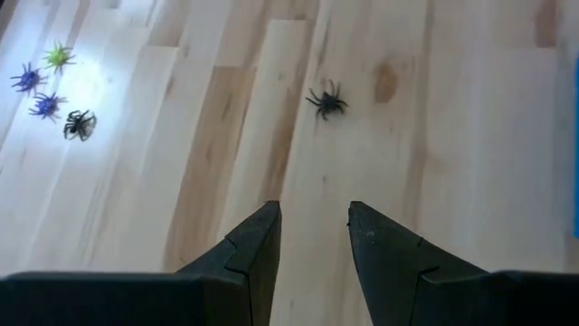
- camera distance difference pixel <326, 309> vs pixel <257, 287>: 5.3 inches
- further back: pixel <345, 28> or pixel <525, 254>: pixel <345, 28>
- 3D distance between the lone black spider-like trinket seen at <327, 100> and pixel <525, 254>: 6.6 inches
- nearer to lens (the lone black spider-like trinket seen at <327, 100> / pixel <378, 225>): pixel <378, 225>
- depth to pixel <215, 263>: 2.4 inches
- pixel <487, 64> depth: 8.3 inches
